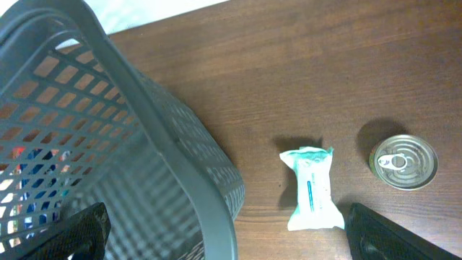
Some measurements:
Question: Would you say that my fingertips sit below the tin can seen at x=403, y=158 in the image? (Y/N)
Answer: Y

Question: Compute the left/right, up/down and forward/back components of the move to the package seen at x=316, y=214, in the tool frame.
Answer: right 0.127 meters, down 0.184 meters and forward 0.189 meters

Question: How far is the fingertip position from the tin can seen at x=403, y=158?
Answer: about 0.332 meters

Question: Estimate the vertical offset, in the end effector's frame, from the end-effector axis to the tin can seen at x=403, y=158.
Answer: down 0.099 meters

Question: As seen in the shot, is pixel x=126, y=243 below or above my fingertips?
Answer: below

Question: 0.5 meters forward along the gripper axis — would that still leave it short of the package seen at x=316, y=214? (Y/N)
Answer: N

